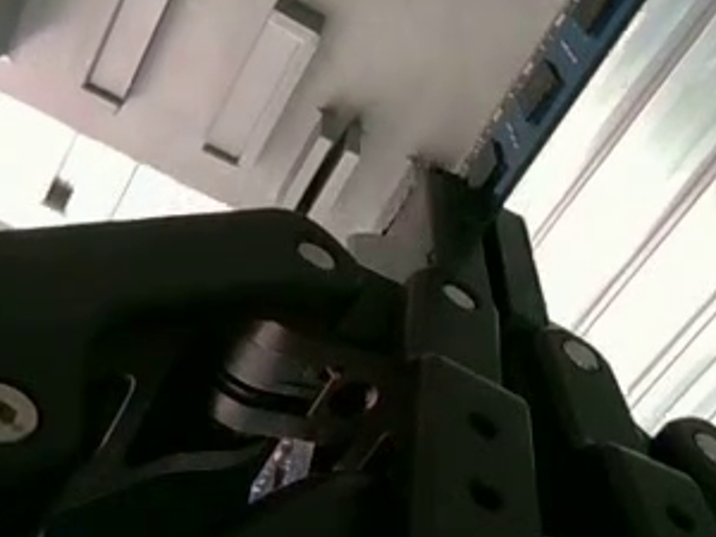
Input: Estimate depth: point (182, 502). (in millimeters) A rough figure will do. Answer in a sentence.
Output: The distance from the camera to point (182, 502) is 104mm.
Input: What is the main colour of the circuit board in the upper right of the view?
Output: Blue
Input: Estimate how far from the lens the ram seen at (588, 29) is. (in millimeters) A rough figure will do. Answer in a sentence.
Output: The scene depth at the ram seen at (588, 29) is 153mm.
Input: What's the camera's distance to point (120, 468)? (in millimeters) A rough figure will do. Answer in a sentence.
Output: The image puts point (120, 468) at a depth of 103mm.
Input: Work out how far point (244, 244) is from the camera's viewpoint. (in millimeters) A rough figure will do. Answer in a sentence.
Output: The distance from the camera to point (244, 244) is 113mm.
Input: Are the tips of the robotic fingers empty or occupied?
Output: The fingertips are occupied.
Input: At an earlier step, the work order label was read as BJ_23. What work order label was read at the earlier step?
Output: BJ_23
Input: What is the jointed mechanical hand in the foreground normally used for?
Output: It is normally used for grasping and manipulating objects.
